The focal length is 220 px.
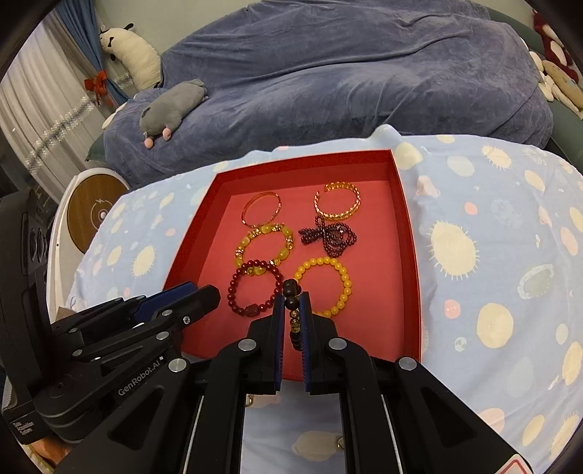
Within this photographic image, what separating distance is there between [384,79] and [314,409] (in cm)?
88.9

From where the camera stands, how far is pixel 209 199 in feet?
0.952

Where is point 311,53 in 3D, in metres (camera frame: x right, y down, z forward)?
(0.090, -0.917, 0.787)

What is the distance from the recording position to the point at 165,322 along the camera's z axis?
0.335 feet

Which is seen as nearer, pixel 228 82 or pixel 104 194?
pixel 104 194

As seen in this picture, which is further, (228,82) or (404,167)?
(228,82)

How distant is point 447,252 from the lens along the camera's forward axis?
0.615ft

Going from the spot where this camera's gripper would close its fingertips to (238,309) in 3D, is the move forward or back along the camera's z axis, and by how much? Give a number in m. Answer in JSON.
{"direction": "forward", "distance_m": 0.095}

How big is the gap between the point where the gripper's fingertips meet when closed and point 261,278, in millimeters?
120

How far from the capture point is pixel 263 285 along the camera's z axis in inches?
9.38

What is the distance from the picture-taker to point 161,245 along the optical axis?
1.085 feet

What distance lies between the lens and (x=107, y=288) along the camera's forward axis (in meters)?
0.326

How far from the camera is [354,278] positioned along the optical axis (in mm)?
213

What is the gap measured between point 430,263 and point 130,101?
1.670 metres

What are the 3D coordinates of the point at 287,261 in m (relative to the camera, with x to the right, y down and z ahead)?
(-0.006, 0.018, 0.246)

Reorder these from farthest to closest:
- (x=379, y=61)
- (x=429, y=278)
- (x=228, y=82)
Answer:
(x=228, y=82), (x=379, y=61), (x=429, y=278)

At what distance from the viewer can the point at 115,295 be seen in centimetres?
30.7

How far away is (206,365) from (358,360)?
0.172 feet

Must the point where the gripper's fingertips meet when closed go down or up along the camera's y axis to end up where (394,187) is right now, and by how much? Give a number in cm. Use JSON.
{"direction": "up", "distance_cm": 10.0}

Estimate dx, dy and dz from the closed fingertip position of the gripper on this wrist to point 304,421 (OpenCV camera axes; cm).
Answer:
(0.9, 11.4, 2.1)

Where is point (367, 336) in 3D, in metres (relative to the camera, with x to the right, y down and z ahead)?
(0.065, 0.080, 0.179)

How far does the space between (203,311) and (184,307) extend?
0.018 m

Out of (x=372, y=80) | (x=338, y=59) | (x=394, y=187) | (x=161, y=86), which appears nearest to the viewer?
(x=394, y=187)

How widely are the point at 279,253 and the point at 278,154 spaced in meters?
0.205

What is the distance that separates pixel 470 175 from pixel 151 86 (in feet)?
6.236

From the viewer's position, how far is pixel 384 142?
0.298 meters

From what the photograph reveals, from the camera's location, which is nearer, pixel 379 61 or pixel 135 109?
pixel 379 61
